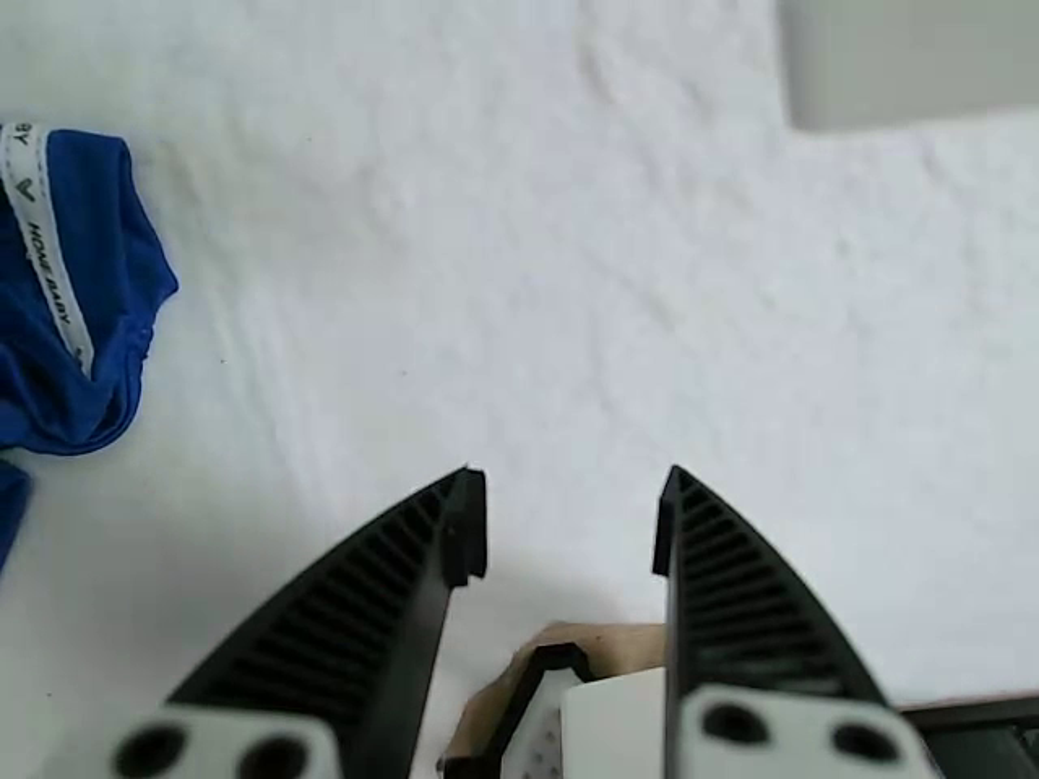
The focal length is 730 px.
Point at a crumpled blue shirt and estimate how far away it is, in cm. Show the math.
Position in the image: (73, 292)
Opposite edges: (89, 132), (89, 451)
Apparent span = 451 - 132 = 319 px
Real span: about 8.3 cm
Depth = focal length * real span / apparent span = 730 * 8.3 / 319 = 19.0 cm
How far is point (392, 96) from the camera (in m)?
0.190
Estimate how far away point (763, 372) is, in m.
0.219
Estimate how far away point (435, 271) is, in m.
0.208
